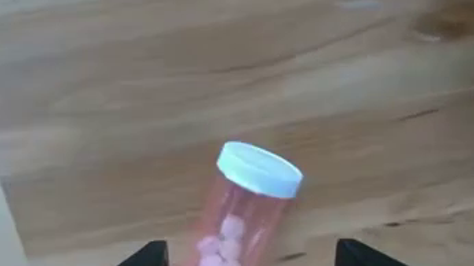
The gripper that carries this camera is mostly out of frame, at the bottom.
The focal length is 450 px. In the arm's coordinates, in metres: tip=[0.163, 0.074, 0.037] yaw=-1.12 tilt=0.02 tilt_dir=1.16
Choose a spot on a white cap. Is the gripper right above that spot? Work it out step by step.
White cap: pixel (262, 167)
Spot straight below the gripper: (248, 186)
Offset right in the image: about 0.004 m
Offset up in the image: about 0.007 m
Image right, in the arm's axes = (cos(yaw), sin(yaw)) = (cos(-1.12), sin(-1.12)) = (0.436, -0.900)
Image up, in the arm's axes = (-sin(yaw), cos(yaw)) = (0.900, 0.436)
Move = offset right * image right + offset up * image up = 0.004 * (0.436, -0.900) + 0.007 * (0.900, 0.436) = (0.008, -0.001) m
New position = tip + move = (0.163, 0.074) + (0.008, -0.001) = (0.171, 0.073) m
Distance to move = sqrt(0.008^2 + (-0.001)^2) = 0.008 m
Lined up (within 0.02 m)? 0.008 < 0.02, so yes
